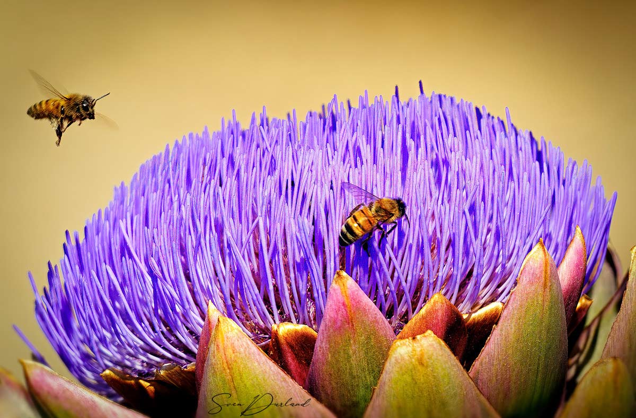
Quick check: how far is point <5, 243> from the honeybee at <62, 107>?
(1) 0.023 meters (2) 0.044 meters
(2)
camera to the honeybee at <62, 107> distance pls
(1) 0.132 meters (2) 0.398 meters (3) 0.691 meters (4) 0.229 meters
(1)
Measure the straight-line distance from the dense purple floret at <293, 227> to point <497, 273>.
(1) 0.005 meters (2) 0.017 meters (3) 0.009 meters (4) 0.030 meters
(4)
